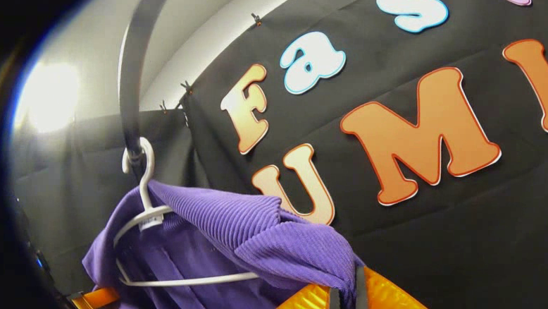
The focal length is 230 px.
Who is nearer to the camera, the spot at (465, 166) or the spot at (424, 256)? the spot at (465, 166)
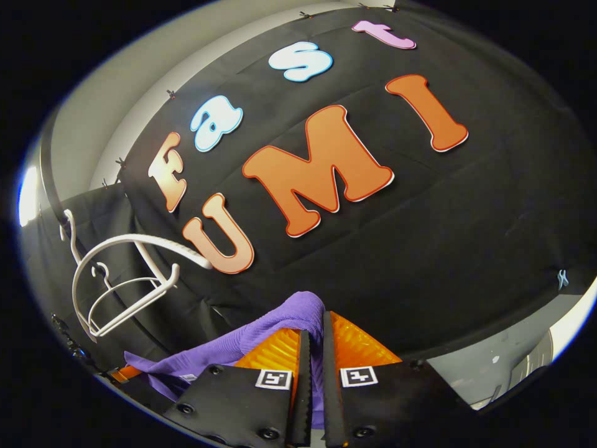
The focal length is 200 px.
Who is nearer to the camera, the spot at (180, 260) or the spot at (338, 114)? the spot at (338, 114)
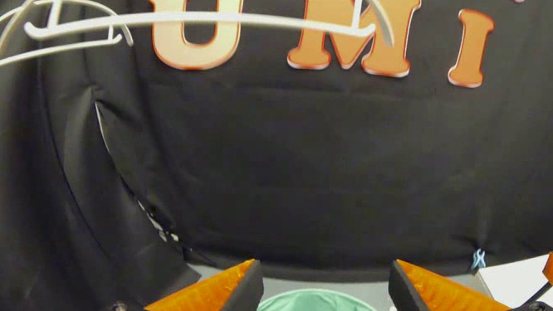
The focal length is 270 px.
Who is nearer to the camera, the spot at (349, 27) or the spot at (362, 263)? the spot at (349, 27)
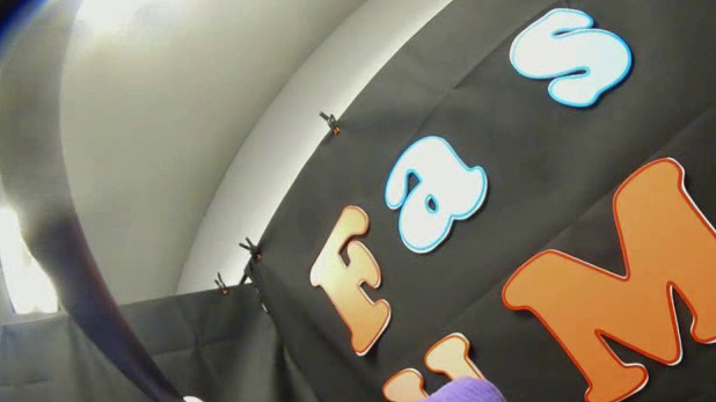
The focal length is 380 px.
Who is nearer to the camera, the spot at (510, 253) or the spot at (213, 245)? the spot at (510, 253)
